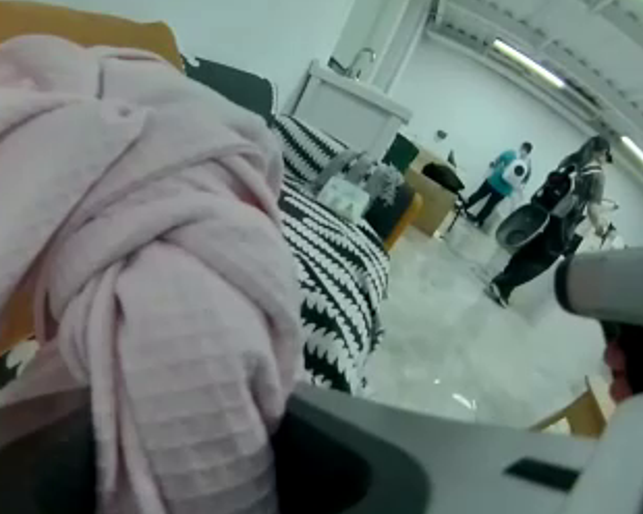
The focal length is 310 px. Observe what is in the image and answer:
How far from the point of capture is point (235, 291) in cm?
8.3

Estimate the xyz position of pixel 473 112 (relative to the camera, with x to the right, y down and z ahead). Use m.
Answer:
(2.300, -1.965, 4.411)

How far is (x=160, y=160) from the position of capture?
0.281 feet

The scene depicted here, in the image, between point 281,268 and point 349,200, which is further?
point 349,200

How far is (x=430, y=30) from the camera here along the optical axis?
4114 millimetres

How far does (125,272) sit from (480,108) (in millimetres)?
5333

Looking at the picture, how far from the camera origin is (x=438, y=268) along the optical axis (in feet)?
7.96

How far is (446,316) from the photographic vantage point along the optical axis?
6.042 ft

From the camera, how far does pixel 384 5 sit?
2457 millimetres

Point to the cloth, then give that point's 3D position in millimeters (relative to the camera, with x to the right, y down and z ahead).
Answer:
[142, 258], at (-47, 1, 74)

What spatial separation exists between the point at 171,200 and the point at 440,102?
204.46 inches

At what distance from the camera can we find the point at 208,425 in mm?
67

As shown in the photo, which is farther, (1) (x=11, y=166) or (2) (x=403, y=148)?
(2) (x=403, y=148)

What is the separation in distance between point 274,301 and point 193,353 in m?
0.03

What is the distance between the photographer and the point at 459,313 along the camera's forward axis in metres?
1.97

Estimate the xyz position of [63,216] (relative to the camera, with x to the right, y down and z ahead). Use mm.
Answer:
(-75, -11, 70)

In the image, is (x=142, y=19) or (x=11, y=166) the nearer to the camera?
(x=11, y=166)

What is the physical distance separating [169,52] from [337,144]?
70.9 cm
